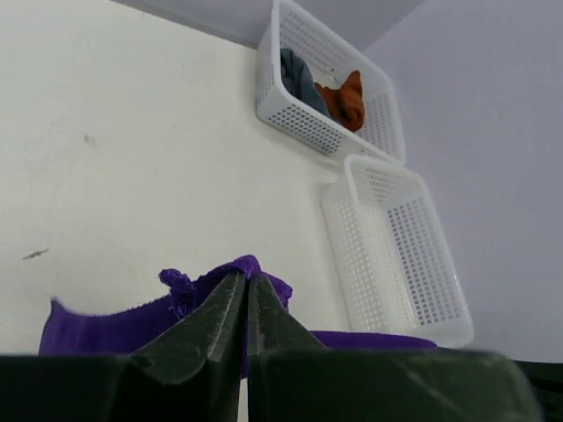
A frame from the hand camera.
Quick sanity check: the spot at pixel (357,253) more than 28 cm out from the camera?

yes

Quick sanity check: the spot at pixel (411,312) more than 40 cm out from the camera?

yes

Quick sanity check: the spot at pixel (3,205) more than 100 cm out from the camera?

no

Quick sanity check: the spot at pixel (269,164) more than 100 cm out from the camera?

no

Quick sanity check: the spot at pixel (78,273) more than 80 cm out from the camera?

no

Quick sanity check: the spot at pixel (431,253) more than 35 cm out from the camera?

yes

